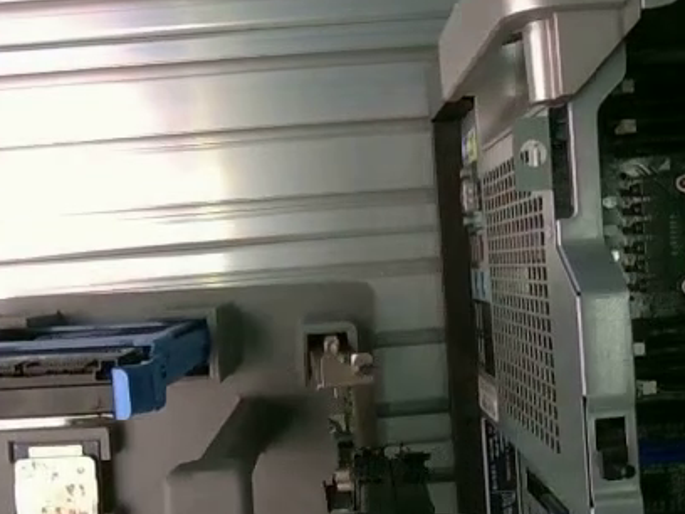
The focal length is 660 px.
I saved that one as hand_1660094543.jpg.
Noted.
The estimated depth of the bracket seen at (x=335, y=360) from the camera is 24.5 centimeters.
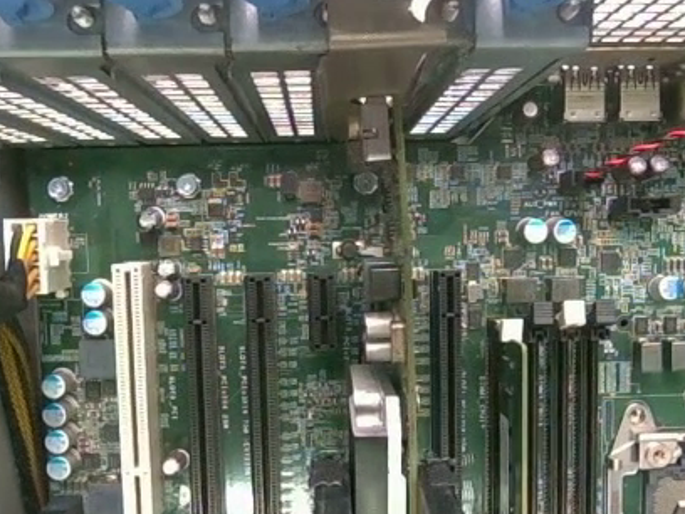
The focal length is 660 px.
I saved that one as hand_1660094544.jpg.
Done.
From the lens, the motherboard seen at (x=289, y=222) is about 22.1 centimeters away.
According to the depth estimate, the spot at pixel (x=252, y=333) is 22.0 centimeters from the camera.
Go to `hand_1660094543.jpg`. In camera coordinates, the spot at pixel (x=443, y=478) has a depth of 36.9 centimeters.
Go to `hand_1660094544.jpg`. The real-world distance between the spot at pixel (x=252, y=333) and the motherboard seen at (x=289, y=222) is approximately 3.9 centimeters.
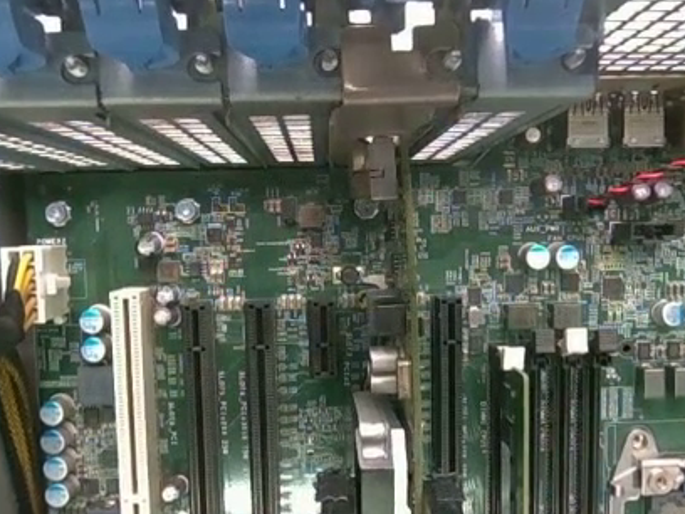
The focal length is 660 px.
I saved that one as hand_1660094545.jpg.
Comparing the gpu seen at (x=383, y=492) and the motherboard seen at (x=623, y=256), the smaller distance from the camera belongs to the gpu.
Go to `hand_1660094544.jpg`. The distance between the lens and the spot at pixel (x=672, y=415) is 22.6 centimeters.
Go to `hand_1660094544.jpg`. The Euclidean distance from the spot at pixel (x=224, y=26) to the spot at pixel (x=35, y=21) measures 3.0 centimeters.
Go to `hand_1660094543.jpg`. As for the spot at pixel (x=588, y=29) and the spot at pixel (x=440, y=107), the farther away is the spot at pixel (x=440, y=107).
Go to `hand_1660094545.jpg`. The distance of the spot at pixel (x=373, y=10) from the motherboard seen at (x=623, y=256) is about 15.0 centimeters.
